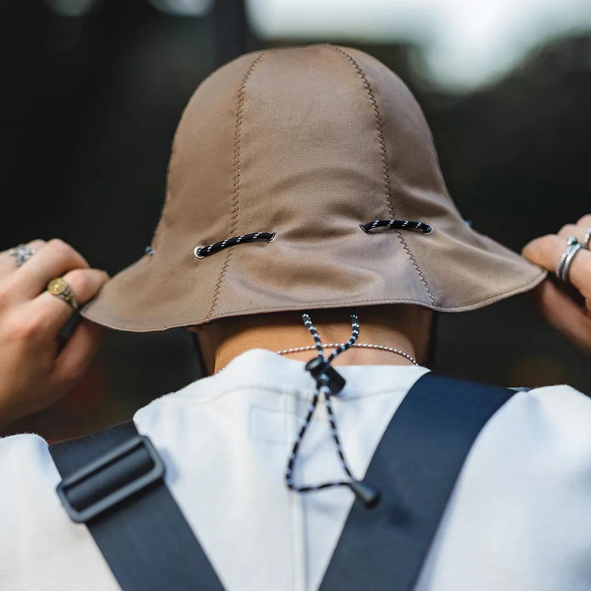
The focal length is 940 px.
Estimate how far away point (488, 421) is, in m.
0.525
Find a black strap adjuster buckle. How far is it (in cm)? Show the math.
Position in the image: (110, 479)
Edges: (64, 507), (156, 451)
Size in pixels = √((156 − 64)² + (507 − 451)²) = 108 px
True size ≈ 5.9 cm
Distance = focal length × true size ÷ size in pixels = 940 × 5.9 ÷ 108 = 51.4 cm
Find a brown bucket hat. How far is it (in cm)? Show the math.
Position in the image: (306, 204)
Edges: (164, 212), (544, 272)
Size in pixels = √((544 − 164)² + (272 − 212)²) = 385 px
True size ≈ 26.1 cm
Distance = focal length × true size ÷ size in pixels = 940 × 26.1 ÷ 385 = 63.7 cm
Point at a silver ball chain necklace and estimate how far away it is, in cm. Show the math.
Position in the image: (342, 345)
Edges: (215, 373), (408, 353)
Size in pixels = √((408 − 215)² + (373 − 353)²) = 194 px
True size ≈ 12.4 cm
Distance = focal length × true size ÷ size in pixels = 940 × 12.4 ÷ 194 = 60.1 cm
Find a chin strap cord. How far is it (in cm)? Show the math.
Position in the image: (330, 389)
Edges: (307, 313), (333, 485)
Size in pixels = √((333 − 307)² + (485 − 313)²) = 174 px
True size ≈ 9.9 cm
Distance = focal length × true size ÷ size in pixels = 940 × 9.9 ÷ 174 = 53.5 cm
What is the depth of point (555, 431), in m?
0.537
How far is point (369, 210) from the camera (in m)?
0.630
